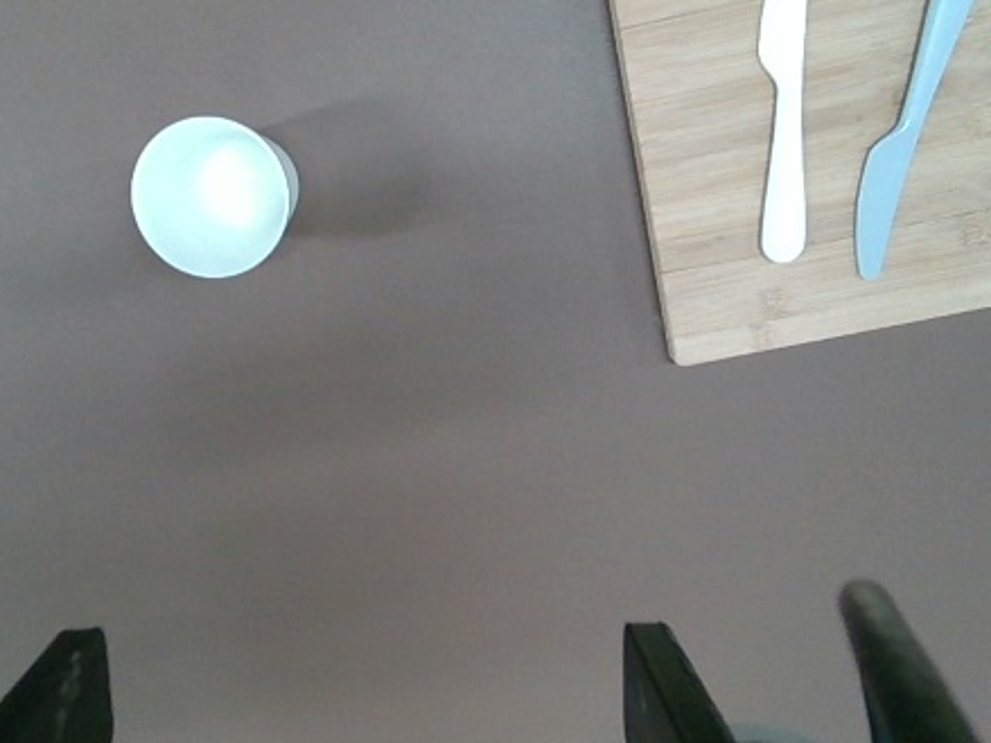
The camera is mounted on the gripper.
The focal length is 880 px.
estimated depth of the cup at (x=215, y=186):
18.5 in
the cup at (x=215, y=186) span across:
3.0 in
